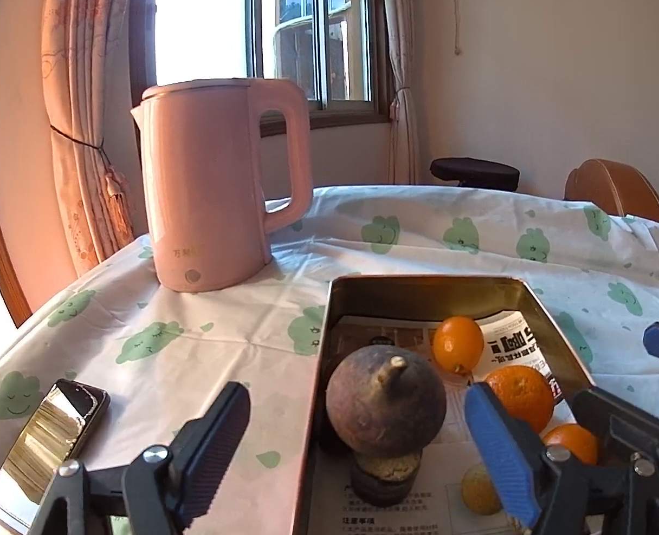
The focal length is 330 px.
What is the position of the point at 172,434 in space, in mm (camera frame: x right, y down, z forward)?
(-99, 100, 169)

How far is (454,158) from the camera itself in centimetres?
212.2

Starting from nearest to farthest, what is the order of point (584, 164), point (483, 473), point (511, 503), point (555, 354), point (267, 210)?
point (511, 503) → point (483, 473) → point (555, 354) → point (267, 210) → point (584, 164)

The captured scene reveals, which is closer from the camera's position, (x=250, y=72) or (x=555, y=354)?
(x=555, y=354)

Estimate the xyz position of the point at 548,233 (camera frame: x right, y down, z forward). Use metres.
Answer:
(0.268, -0.049, 0.344)

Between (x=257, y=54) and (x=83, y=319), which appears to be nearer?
(x=83, y=319)

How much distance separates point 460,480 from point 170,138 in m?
0.34

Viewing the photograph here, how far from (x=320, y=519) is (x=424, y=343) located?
148 millimetres

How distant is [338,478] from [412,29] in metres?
2.58

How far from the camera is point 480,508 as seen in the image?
0.352 ft

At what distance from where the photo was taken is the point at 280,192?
146.5 centimetres

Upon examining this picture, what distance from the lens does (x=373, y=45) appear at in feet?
6.24

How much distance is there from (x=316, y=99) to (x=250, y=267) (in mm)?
1623

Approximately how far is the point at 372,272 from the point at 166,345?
20.8 cm

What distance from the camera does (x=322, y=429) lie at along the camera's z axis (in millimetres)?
160

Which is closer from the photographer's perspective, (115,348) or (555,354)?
(555,354)

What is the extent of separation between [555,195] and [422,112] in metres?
1.19

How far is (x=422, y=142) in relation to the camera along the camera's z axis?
2.42 m

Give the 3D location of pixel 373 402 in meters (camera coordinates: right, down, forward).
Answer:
(0.015, 0.046, 0.107)

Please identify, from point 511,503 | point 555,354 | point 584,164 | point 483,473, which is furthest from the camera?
point 584,164

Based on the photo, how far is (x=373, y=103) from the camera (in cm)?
208.3

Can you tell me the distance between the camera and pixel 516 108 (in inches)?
75.67

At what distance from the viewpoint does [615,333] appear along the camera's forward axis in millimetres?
212
